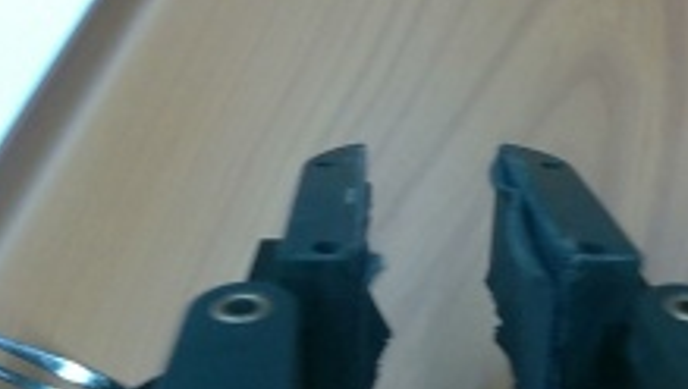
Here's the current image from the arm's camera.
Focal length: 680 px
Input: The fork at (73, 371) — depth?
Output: It's 157 millimetres away.
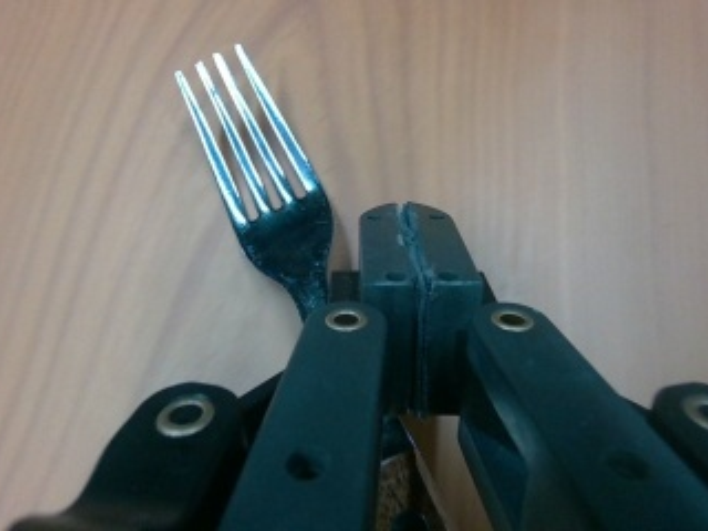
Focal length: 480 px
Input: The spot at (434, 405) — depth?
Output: It's 84 millimetres away.
